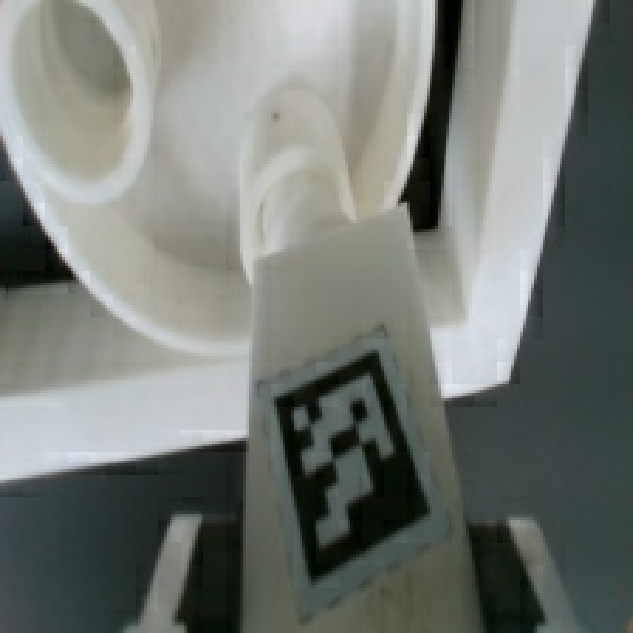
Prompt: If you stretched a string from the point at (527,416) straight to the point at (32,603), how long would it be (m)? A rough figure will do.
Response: around 0.24 m

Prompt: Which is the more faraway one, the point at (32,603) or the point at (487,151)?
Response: the point at (32,603)

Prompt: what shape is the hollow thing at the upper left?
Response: It's a cylinder with a round opening.

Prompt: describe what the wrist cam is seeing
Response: A white part with a black-and-white square marker stuck on it extends up from the bottom of the view, with gripper fingers visible at the lower edges. Its narrower rounded end reaches over a round white piece that has a hollow cylinder on it. That piece sits in a white frame above a dark grey surface.

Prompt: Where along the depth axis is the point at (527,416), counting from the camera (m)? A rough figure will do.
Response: around 0.21 m

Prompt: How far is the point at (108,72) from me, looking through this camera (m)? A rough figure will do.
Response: around 0.13 m

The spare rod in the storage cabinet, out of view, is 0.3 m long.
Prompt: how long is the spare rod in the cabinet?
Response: 0.3 m

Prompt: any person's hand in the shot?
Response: No, none visible.

